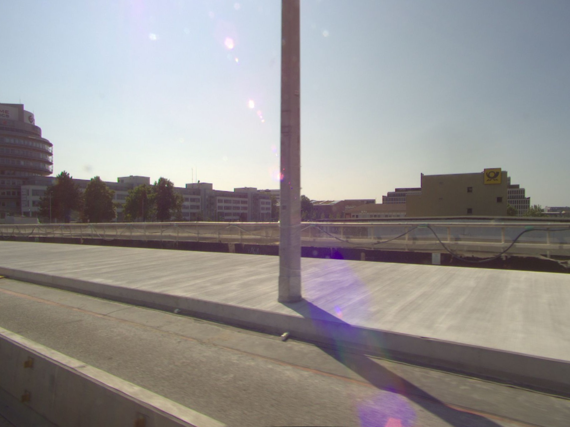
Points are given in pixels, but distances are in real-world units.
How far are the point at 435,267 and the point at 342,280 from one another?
2.83 m

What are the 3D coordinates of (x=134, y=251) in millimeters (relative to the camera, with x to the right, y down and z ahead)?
(-6130, 1484, 14603)

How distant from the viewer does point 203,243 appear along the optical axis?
1483 centimetres

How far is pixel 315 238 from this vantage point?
11.7m

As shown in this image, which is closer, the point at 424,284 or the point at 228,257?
the point at 424,284

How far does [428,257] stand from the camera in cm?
954

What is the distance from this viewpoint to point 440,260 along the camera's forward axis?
9384 millimetres

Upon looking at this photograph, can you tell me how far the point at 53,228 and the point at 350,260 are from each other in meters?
20.8

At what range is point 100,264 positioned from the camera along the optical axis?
10701 mm

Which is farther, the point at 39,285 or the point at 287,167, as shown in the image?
the point at 39,285

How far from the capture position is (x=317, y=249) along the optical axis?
1162cm

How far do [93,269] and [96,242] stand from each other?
11492 millimetres

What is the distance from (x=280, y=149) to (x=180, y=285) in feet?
11.9

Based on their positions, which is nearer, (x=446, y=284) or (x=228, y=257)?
(x=446, y=284)

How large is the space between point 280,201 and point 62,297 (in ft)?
18.1

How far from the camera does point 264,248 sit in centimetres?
1298

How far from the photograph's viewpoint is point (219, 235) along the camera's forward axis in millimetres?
14345

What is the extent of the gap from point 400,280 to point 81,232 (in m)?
19.8

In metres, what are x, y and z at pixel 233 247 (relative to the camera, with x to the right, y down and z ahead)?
(-2.02, 1.30, 13.86)

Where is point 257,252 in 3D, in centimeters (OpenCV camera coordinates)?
(-101, 142, 1316)

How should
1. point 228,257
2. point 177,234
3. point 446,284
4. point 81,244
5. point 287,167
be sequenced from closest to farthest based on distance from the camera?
point 287,167 → point 446,284 → point 228,257 → point 177,234 → point 81,244

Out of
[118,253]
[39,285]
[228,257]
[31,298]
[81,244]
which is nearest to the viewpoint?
[31,298]

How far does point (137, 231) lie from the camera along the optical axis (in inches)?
693
